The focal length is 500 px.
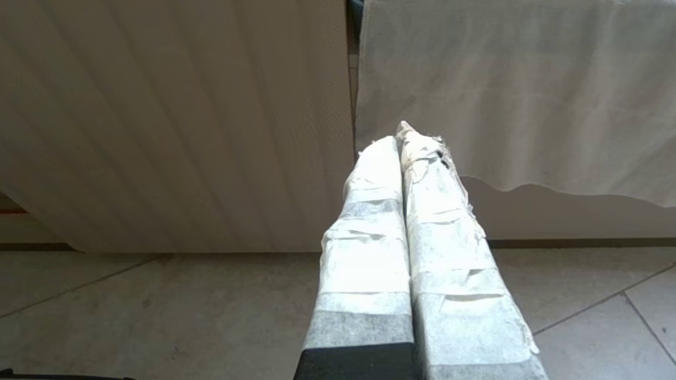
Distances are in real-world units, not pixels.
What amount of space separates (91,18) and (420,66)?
0.773ft

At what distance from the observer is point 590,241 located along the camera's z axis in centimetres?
67.8

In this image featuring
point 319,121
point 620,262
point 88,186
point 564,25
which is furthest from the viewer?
point 620,262

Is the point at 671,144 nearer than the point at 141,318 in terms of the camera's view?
Yes

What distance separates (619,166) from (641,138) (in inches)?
1.80

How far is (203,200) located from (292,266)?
0.202m

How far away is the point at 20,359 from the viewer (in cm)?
68.4

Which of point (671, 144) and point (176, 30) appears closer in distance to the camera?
point (176, 30)

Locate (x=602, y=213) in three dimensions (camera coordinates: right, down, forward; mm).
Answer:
(319, 29, 583)

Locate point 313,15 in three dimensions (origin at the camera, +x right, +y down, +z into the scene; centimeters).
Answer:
(-1.7, -11.7, 32.9)

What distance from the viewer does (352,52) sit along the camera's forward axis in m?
0.364

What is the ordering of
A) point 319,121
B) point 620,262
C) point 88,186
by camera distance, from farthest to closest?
point 620,262 → point 88,186 → point 319,121

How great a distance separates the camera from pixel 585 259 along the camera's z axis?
0.676 metres

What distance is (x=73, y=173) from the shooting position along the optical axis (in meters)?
0.523

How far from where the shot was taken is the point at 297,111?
418 millimetres

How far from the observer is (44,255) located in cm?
76.0

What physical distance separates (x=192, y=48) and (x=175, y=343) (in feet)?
1.504

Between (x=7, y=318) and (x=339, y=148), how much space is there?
0.577 metres

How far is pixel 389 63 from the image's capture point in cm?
37.8

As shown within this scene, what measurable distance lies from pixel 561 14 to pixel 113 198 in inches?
19.35

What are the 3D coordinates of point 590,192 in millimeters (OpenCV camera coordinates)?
(270, 3, 515)

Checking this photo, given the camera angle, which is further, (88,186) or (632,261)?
(632,261)

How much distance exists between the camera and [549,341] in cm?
62.5
